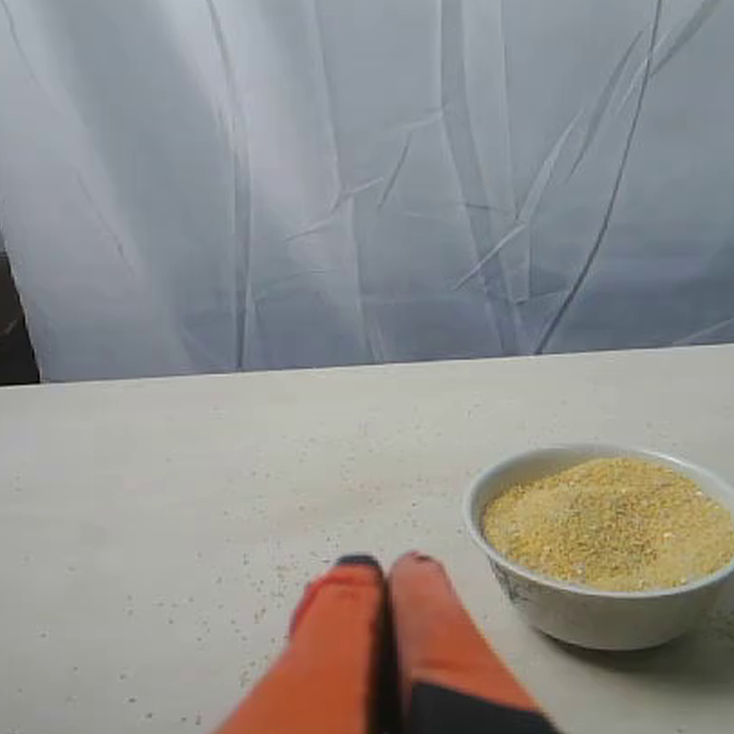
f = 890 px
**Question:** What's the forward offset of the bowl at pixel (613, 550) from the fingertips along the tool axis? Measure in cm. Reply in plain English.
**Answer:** 24.4 centimeters in the pointing direction.

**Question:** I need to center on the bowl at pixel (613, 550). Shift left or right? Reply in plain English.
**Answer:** Should be right.

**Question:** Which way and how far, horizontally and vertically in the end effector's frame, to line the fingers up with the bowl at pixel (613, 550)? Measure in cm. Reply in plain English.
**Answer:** The gripper should go 10.2 centimeters to the right and 13.8 centimeters down.

